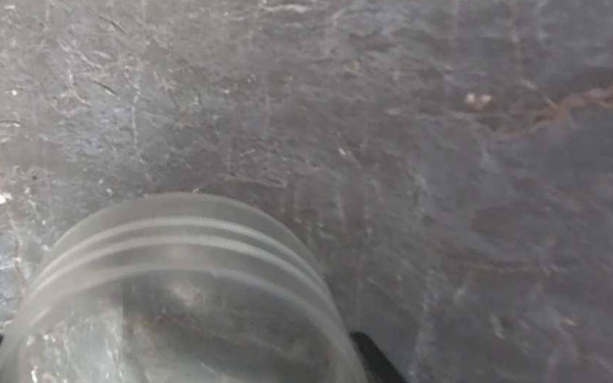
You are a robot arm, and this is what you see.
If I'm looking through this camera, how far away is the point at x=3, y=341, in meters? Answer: 0.075 meters
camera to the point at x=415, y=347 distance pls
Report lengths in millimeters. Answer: 107 millimeters
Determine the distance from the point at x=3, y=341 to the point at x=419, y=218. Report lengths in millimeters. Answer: 77 millimeters
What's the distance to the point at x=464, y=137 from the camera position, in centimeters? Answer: 9.7 centimeters
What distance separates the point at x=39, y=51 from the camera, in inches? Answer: 4.0 inches
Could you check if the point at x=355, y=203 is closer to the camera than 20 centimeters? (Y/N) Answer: Y
